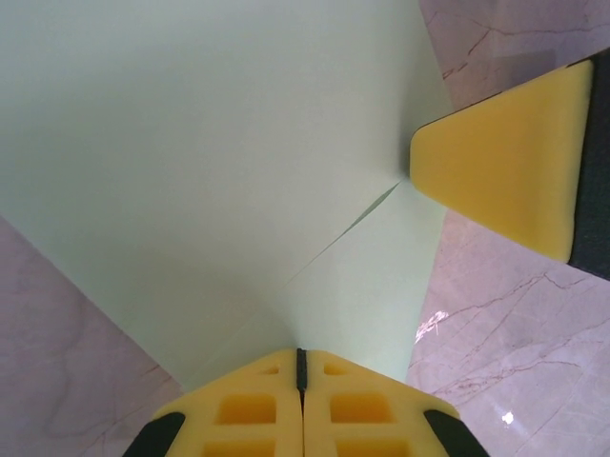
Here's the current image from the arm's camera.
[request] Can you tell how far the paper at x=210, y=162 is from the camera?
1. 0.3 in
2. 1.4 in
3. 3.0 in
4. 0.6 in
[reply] 3
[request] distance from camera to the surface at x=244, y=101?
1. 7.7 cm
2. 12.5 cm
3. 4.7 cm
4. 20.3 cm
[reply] 1
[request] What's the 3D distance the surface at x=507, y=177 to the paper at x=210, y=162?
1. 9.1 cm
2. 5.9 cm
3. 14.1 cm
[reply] 2
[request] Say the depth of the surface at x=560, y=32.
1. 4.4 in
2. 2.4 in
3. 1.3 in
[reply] 1
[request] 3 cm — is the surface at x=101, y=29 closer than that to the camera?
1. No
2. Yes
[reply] 1
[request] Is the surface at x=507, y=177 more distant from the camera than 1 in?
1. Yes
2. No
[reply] 1
